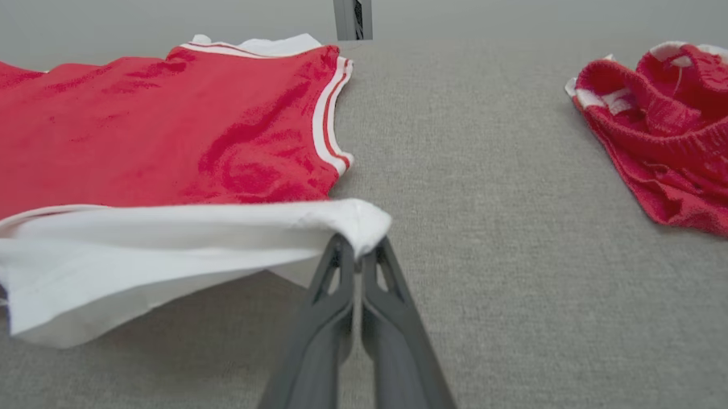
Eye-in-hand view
<question>How far does point (51, 32) lie from the point of view of this shot (meters)? Answer in JSON.</question>
<answer>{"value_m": 0.72}</answer>
<question>Which of the two, point (16, 36) or point (332, 173), is further from the camera? Answer in JSON.</question>
<answer>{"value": "point (16, 36)"}</answer>
<question>Give the 3D distance separating point (468, 81) and point (332, 173). Use meters. Answer in JSON.</question>
<answer>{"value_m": 0.17}</answer>
<question>Okay, how far behind point (472, 159) does point (533, 22) sit (meters)? Answer in JSON.</question>
<answer>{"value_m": 0.42}</answer>
<question>distance from camera to point (468, 81) (meters)? Answer in JSON.</question>
<answer>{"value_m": 0.33}</answer>
<question>Q: distance between point (472, 159) and point (16, 36) (meters)? Answer in JSON.</question>
<answer>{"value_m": 0.96}</answer>
<question>Depth to point (409, 10), please. Use meters. Answer in JSON.</question>
<answer>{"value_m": 0.68}</answer>
